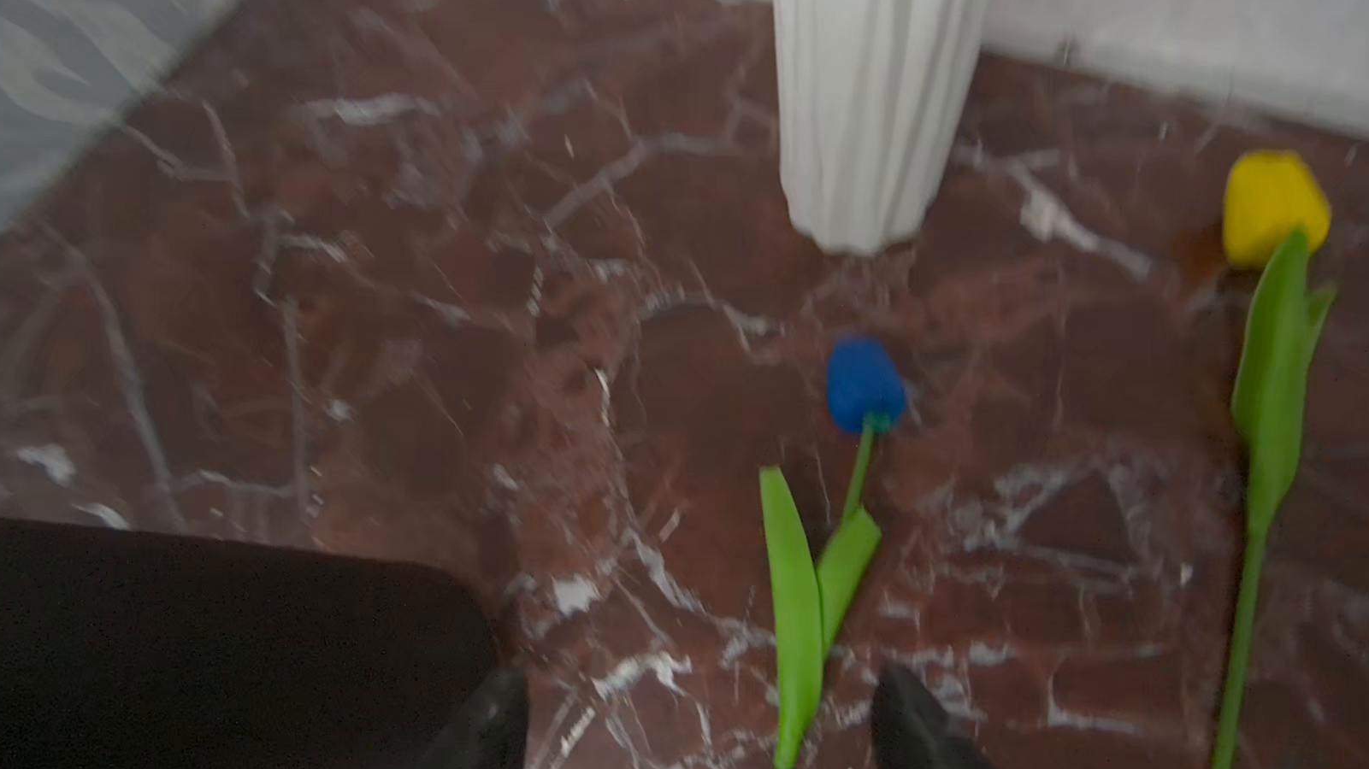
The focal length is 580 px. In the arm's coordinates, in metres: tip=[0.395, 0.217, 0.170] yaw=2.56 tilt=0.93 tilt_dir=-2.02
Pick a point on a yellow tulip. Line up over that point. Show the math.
Yellow tulip: pixel (1277, 208)
Spot straight below the gripper: (758, 675)
Error right in the image ≈ 0.238 m
Error up in the image ≈ 0.170 m
Image right, in the arm's axes = (cos(yaw), sin(yaw)) = (cos(2.56), sin(2.56)) = (-0.836, 0.549)
Image up, in the arm's axes = (-sin(yaw), cos(yaw)) = (-0.549, -0.836)
Move = error right * image right + error up * image up = 0.238 * (-0.836, 0.549) + 0.170 * (-0.549, -0.836) = (-0.292, -0.011) m
Goal = tip + move = (0.395, 0.217) + (-0.292, -0.011) = (0.103, 0.206) m
Length of the move = sqrt((-0.292)^2 + (-0.011)^2) = 0.292 m
Lined up to begin with (within 0.02 m)? 0.292 >= 0.02, so no
